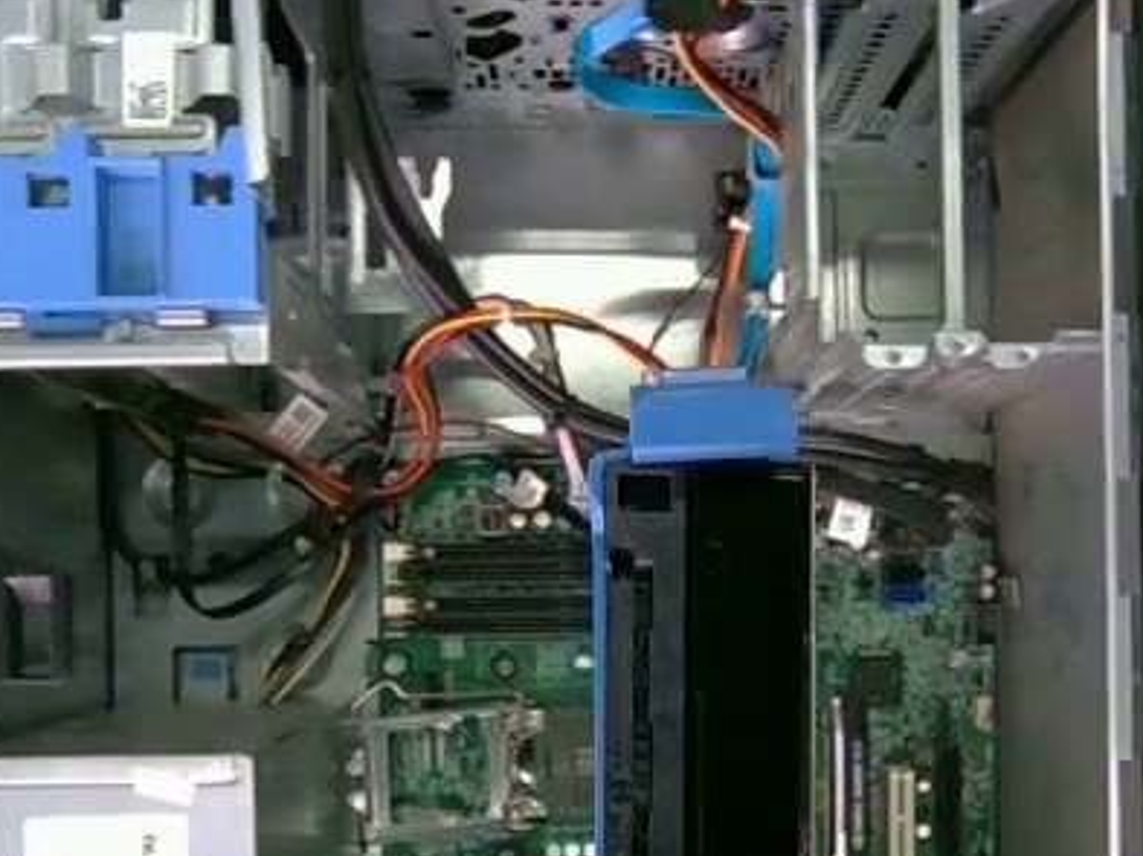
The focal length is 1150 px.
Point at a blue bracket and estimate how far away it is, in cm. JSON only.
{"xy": [79, 239], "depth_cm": 29.4}
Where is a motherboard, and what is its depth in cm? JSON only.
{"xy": [485, 663], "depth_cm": 44.9}
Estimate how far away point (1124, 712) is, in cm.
30.8
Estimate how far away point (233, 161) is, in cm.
29.4
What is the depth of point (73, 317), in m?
0.300
